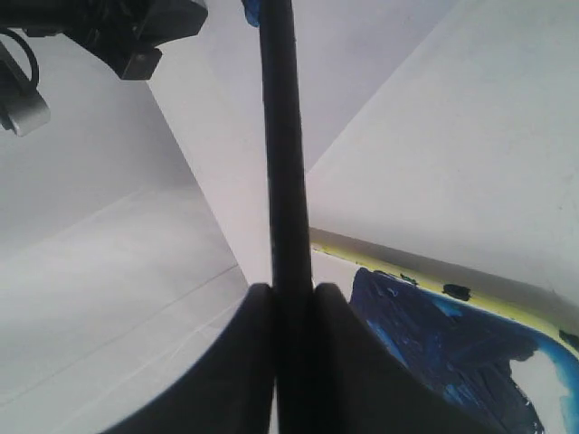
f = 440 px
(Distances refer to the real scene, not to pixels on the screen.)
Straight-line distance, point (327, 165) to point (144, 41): 14.0 cm.
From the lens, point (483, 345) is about 23.3 cm away.
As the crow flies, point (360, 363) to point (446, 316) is 18.9 cm.
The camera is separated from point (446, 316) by 24.9 cm.
